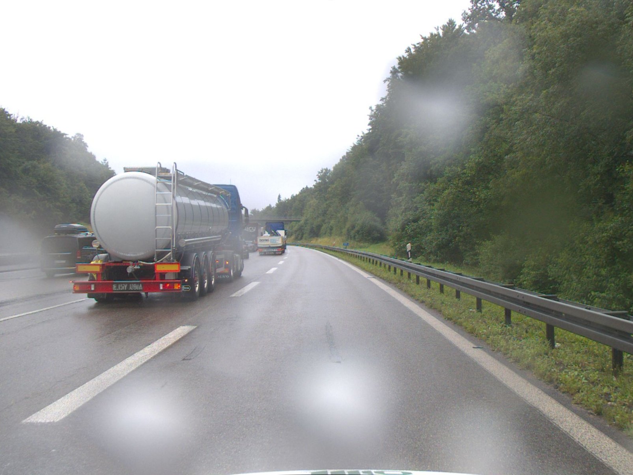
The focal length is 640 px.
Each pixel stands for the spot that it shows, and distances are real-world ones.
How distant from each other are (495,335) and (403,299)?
6882mm

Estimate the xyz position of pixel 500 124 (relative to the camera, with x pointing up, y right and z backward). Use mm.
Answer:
(4893, 8339, -28746)

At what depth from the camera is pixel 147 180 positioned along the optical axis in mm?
14798

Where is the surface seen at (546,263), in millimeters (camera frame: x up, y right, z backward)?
(-897, 8327, -23016)

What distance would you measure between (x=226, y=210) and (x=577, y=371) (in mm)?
18459

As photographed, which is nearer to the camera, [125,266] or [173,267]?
[173,267]

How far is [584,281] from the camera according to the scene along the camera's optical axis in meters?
18.8

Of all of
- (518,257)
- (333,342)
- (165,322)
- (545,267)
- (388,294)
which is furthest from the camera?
(518,257)

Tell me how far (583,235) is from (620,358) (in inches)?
540

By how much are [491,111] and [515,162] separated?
9.67 metres

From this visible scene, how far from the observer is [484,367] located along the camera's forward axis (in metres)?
7.63

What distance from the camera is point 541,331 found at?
994cm

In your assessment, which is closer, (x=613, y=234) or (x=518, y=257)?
(x=613, y=234)

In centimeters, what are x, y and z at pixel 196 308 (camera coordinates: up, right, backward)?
(-152, -270, -1445)

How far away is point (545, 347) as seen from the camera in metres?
8.07

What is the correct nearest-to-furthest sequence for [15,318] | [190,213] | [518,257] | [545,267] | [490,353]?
[490,353] → [15,318] → [190,213] → [545,267] → [518,257]

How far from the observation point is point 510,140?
25946 mm

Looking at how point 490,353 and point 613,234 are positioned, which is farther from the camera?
point 613,234

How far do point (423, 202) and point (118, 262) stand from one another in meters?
34.5

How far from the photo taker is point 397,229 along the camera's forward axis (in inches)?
2181

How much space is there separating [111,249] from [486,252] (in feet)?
66.0

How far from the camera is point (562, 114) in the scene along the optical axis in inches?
726

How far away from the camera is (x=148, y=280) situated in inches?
632
